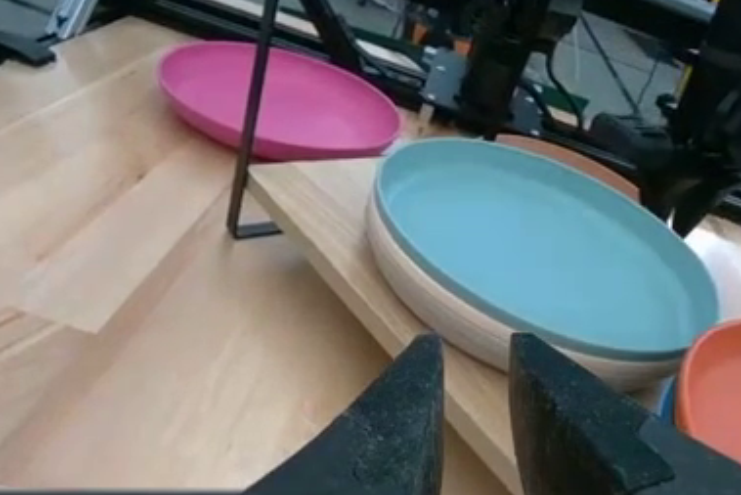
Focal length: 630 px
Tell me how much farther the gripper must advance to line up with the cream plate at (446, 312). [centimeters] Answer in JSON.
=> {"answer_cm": 14.4}
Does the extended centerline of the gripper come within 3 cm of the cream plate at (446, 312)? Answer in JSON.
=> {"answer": false}
